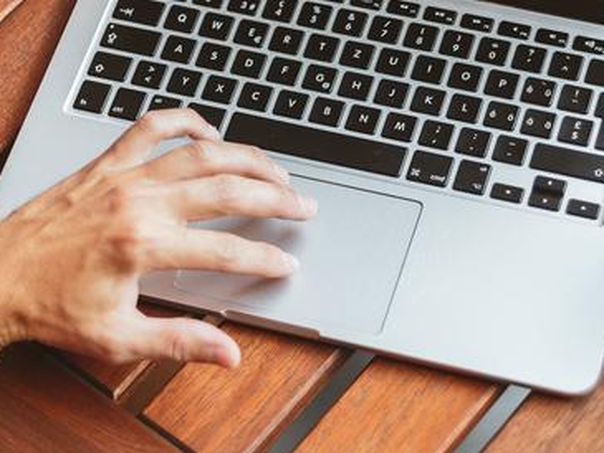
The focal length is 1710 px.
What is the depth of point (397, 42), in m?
0.898
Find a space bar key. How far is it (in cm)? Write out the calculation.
Location: (316, 144)
Opposite edges: (229, 126), (402, 162)
Span in pixels = √((402 - 229)² + (162 - 126)²) = 177 px
Actual span ≈ 9.2 cm
Depth = focal length × actual span / span in pixels = 1710 × 9.2 / 177 = 88.9 cm
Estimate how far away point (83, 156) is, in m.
0.901
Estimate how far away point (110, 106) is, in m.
0.905
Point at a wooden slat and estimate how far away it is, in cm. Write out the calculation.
Location: (242, 399)
Opposite edges: (174, 438), (335, 348)
Span in pixels = √((335 - 174)² + (438 - 348)²) = 184 px
Actual span ≈ 9.2 cm
Depth = focal length × actual span / span in pixels = 1710 × 9.2 / 184 = 85.5 cm
